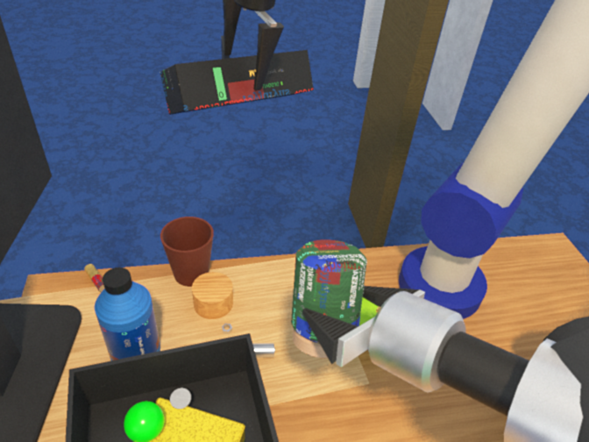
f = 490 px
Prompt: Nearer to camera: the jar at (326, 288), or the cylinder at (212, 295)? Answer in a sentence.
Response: The jar is the nearer one.

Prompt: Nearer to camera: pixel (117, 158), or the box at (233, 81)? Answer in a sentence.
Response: The box at (233, 81) is the nearer one.

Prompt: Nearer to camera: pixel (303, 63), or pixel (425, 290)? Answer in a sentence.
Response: Pixel (425, 290) is the nearer one.

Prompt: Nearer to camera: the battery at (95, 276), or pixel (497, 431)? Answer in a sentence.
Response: Pixel (497, 431) is the nearer one.

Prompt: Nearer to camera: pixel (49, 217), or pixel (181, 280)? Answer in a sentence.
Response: Pixel (181, 280) is the nearer one.

